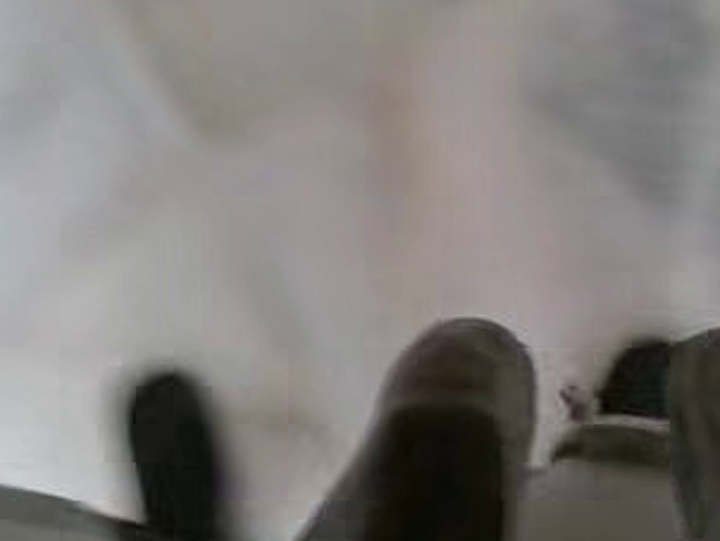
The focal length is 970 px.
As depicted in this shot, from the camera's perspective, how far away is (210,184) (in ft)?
2.223

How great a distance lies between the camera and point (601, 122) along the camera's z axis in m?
0.615

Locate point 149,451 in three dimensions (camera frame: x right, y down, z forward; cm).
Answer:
(-14.0, 12.3, 67.4)

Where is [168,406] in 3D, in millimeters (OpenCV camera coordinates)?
(-128, 93, 680)

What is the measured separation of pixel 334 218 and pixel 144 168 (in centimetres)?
13.7

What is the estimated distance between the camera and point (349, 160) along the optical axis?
65.5 cm

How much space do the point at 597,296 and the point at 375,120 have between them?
188 millimetres

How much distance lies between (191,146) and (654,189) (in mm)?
312

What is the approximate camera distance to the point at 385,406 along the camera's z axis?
0.079m

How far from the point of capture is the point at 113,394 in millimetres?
695

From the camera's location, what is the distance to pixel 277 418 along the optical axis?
66.9 centimetres

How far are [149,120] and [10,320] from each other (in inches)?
6.71

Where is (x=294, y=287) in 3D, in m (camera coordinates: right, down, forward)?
(-0.043, 0.012, 0.665)

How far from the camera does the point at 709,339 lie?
0.098 metres

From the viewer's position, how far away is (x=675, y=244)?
60.5 cm

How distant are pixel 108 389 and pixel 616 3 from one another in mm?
431

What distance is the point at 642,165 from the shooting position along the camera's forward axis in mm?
609

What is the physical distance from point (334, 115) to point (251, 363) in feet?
0.581
